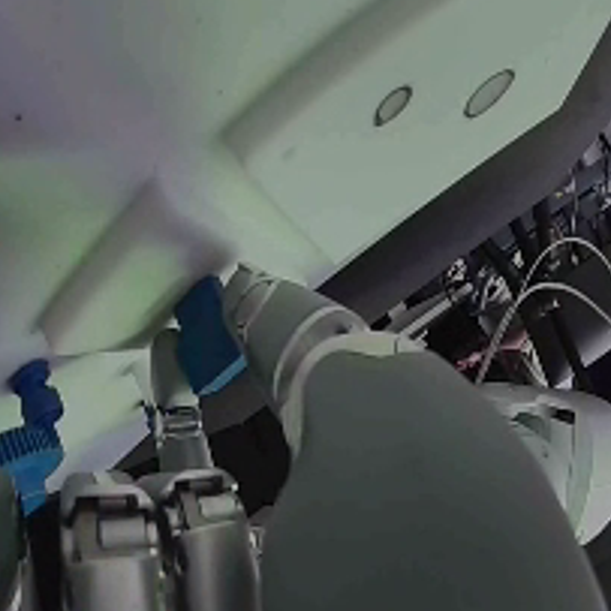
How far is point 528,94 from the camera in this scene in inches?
6.48

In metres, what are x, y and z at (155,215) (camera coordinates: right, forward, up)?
(-0.035, 0.094, 0.018)

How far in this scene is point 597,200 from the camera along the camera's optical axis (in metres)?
1.216

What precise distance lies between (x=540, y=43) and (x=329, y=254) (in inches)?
4.42

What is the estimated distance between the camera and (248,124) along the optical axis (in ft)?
0.311

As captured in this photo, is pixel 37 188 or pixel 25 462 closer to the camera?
pixel 37 188

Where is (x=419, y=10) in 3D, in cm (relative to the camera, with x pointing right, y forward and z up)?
(2.6, 8.7, 5.6)

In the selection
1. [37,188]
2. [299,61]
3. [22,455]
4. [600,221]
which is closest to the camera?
[37,188]

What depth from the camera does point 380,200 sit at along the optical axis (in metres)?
0.174

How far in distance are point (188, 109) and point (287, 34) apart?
0.078ft

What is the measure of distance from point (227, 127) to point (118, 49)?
0.119ft

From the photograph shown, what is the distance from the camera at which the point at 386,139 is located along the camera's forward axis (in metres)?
0.130

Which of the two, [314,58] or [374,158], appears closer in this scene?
[314,58]

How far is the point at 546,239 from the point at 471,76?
652mm

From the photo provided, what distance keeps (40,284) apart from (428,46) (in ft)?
0.350

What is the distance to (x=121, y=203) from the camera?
90 mm

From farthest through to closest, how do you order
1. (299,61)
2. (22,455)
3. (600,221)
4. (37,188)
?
(600,221) > (22,455) > (299,61) > (37,188)

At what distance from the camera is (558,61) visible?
0.487ft

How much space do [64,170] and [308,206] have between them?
80 millimetres

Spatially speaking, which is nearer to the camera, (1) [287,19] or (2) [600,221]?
(1) [287,19]

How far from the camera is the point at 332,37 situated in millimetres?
89

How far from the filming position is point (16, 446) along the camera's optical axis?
12.7 centimetres

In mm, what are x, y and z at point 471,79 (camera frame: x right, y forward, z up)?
(53, 123, 60)
